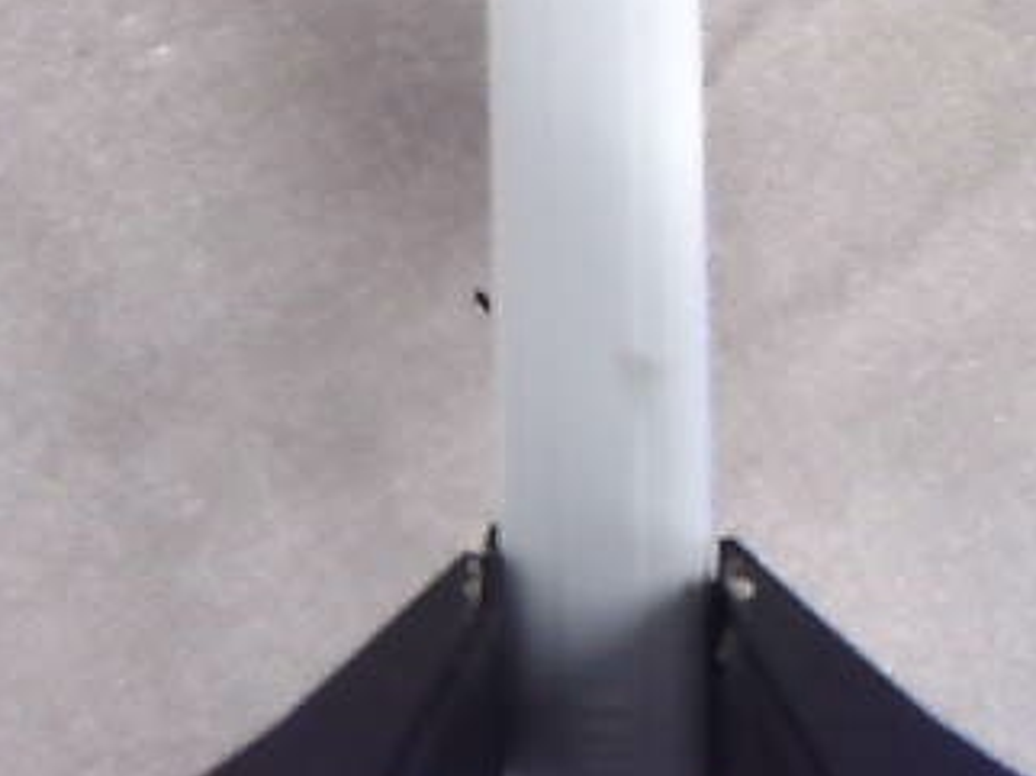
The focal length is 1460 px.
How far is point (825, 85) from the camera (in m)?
0.334
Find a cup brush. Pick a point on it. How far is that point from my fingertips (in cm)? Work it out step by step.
Where the fingertips would meet: at (618, 646), depth: about 12.3 cm
Cup brush: at (593, 162), depth: about 11.4 cm
Forward = object depth - fingertip depth = 11.4 - 12.3 = -0.9 cm
Right of the fingertips: about -0.2 cm
Down from the fingertips: about -4.0 cm
Total distance = sqrt(forward^2 + right^2 + down^2) = sqrt((-0.9)^2 + (-0.2)^2 + (-4.0)^2) = 4.1 cm
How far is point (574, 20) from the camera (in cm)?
11.5
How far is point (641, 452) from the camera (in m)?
0.114
